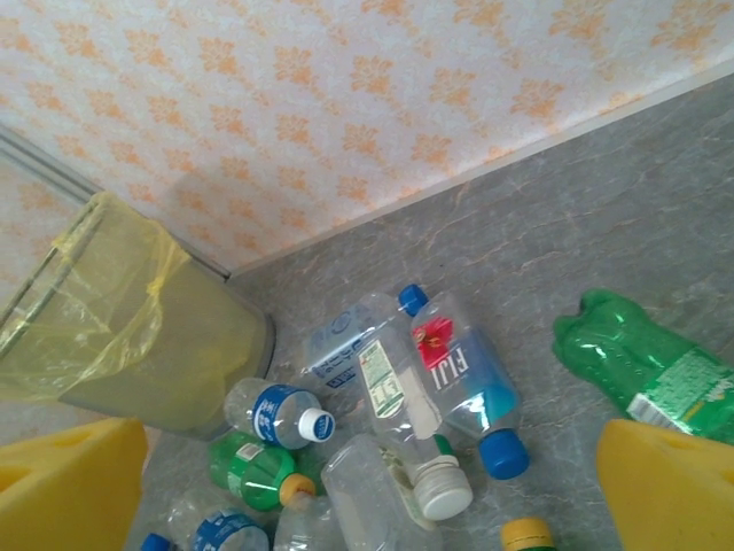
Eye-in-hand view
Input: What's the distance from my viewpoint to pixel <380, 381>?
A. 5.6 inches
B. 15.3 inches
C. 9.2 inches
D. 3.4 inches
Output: B. 15.3 inches
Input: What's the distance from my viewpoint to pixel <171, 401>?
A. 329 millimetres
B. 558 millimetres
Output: B. 558 millimetres
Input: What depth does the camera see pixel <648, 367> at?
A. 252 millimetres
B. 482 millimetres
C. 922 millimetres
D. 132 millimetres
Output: A. 252 millimetres
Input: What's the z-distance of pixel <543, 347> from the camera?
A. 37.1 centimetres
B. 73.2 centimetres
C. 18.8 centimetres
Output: A. 37.1 centimetres
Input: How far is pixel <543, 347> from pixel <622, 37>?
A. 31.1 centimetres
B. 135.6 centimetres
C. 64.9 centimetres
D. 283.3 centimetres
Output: A. 31.1 centimetres
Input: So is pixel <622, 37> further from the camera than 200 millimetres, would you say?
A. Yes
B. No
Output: A. Yes
